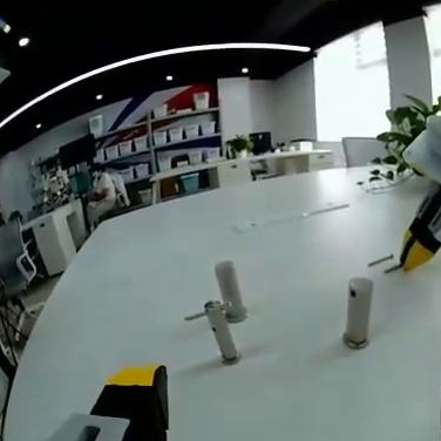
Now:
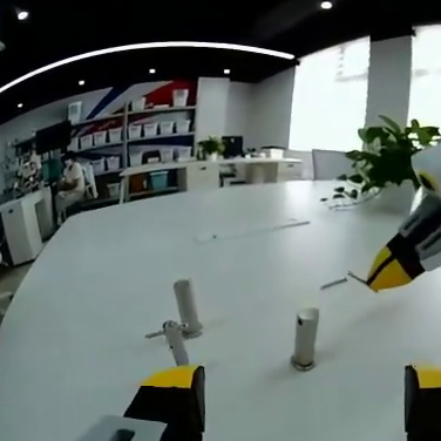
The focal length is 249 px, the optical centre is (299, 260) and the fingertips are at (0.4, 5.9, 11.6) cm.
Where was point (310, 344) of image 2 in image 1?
[364, 318]
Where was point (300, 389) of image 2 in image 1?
[354, 368]
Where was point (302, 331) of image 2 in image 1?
[355, 304]
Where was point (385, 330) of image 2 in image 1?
[430, 307]
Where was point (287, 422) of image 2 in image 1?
[342, 404]
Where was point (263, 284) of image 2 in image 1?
[307, 265]
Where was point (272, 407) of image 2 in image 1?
[325, 388]
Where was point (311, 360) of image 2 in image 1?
[364, 337]
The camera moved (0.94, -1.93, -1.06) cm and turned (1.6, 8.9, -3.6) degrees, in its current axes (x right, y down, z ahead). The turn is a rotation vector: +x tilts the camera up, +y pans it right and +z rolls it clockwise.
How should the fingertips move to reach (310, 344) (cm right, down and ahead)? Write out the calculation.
In image 1: (364, 318)
Lens distortion: small
With the camera's turn undone = (364, 318) rotated by (-1.6, -8.9, 3.6) degrees = (320, 326)
Disparity in y = 326 - 344 = -18 px
Pixels from centre = 326 - 260 = 66 px
Depth = (focal length * move down - pixels from centre * move ahead) / disparity = (249 * (-1.93) - 66 * (-1.06)) / (-18) = (-480.57 - (-69.96)) / (-18) = -410.61 / (-18) = 22.8 cm
Right of the camera ~ 1.1 cm
Down from the camera ~ 8.0 cm
From the fingertips = (right, down, depth) - fingertips = (1.1, 8.0, 22.8) - (0.4, 5.9, 11.6) = (0.7, 2.1, 11.2) cm
Would closing now pinch that exact spot? no
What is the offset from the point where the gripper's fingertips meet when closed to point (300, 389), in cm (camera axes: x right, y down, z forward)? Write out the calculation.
In image 1: (354, 368)
Lens distortion: too large to triangulate
Estimated depth ~ 20.6 cm
Right of the camera ~ 0.1 cm
Down from the camera ~ 11.9 cm
From the fingertips = (right, down, depth) - fingertips = (0.1, 11.9, 20.6) - (0.4, 5.9, 11.6) = (-0.3, 6.0, 9.0) cm
Would closing now pinch that exact spot? no
